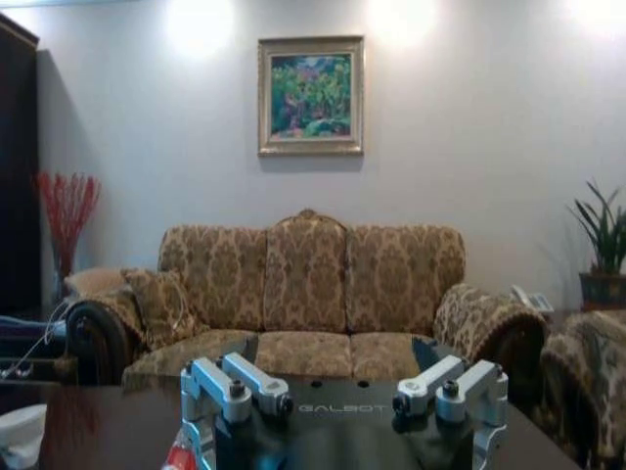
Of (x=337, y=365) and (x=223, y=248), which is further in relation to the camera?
(x=223, y=248)

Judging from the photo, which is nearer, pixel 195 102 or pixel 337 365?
pixel 337 365

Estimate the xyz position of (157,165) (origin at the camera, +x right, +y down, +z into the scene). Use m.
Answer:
(-1.218, -0.415, 2.432)

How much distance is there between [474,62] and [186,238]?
2.225m

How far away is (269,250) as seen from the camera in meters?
2.096

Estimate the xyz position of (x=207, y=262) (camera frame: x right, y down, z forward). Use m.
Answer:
(-0.709, 0.122, 2.072)

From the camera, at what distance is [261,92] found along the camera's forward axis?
235.4cm

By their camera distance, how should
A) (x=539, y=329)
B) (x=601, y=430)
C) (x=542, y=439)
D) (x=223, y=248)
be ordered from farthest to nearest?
(x=223, y=248), (x=539, y=329), (x=601, y=430), (x=542, y=439)

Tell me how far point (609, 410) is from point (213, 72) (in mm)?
2604

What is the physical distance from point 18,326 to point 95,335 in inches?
26.13

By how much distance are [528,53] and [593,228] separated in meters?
1.006

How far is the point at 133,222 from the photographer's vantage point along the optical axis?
7.996 feet

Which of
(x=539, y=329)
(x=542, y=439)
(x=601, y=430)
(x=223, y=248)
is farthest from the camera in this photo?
(x=223, y=248)

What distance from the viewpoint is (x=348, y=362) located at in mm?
1469

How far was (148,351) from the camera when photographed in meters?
1.577

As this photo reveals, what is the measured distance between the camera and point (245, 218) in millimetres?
2380

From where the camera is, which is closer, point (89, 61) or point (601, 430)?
point (601, 430)

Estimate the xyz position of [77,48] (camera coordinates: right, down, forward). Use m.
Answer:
(-1.885, -1.120, 2.488)

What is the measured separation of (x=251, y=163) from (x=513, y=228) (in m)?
1.920

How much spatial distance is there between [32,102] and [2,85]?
0.213m

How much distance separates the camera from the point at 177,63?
7.958ft

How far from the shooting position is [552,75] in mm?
2217

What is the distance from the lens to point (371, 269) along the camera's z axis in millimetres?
1983
